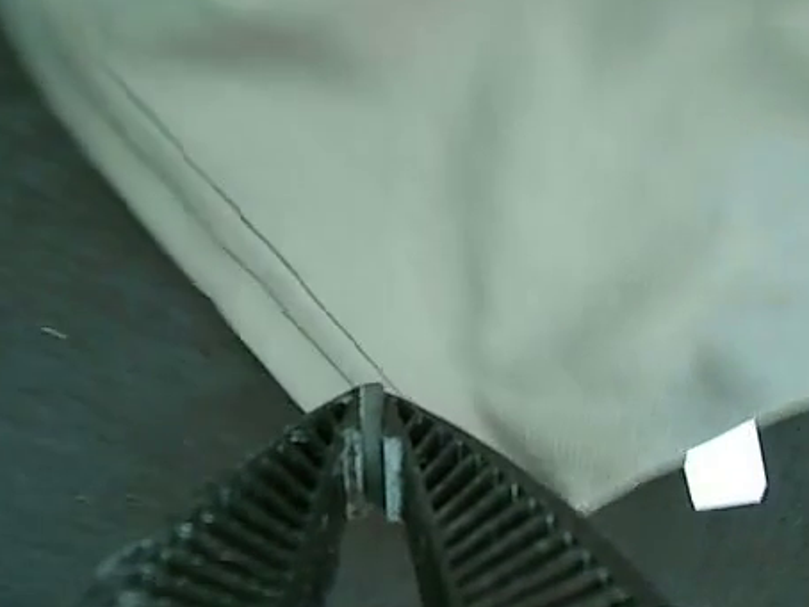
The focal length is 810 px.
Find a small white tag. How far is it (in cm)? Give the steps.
Location: (722, 469)
Opposite edges: (686, 476), (763, 460)
Span in pixels = sqrt((763 - 686)**2 + (476 - 460)**2) = 79 px
Real span ~ 1.9 cm
Depth = focal length * real span / span in pixels = 810 * 1.9 / 79 = 19.5 cm
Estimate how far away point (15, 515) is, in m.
0.193
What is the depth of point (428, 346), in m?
0.180
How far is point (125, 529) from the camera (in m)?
0.196
